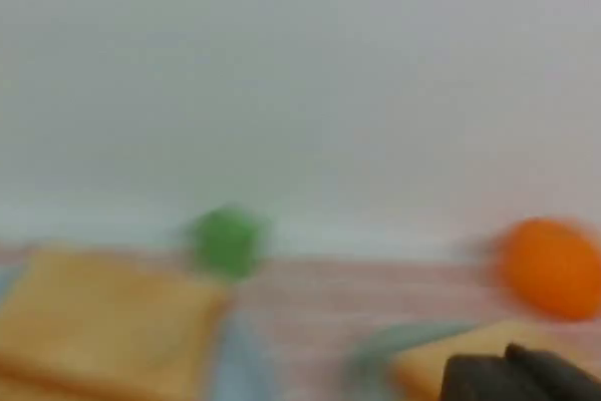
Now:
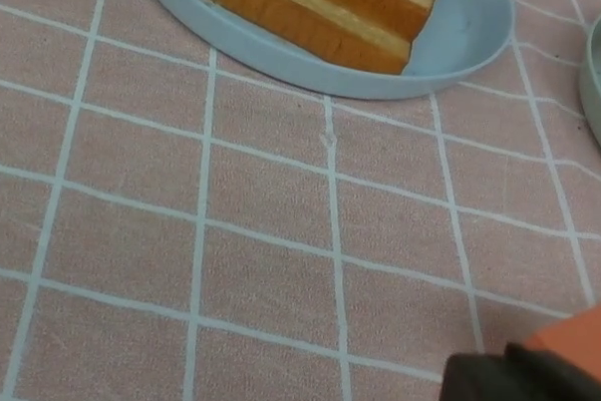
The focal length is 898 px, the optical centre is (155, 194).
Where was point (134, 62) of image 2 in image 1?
out of view
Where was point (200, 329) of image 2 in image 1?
out of view
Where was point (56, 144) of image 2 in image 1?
out of view
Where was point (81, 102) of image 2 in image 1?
out of view
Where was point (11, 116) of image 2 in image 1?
out of view
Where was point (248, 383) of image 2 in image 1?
out of view
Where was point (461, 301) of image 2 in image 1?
out of view
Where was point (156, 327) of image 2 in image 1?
out of view
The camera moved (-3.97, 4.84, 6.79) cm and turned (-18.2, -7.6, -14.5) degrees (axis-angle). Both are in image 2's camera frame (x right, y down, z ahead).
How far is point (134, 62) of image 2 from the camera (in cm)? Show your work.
Match in image 1: out of view, so can't triangulate
Depth by eye: about 35.8 cm
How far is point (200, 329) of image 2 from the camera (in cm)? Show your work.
Match in image 1: out of view, so can't triangulate
Depth by eye: about 27.6 cm
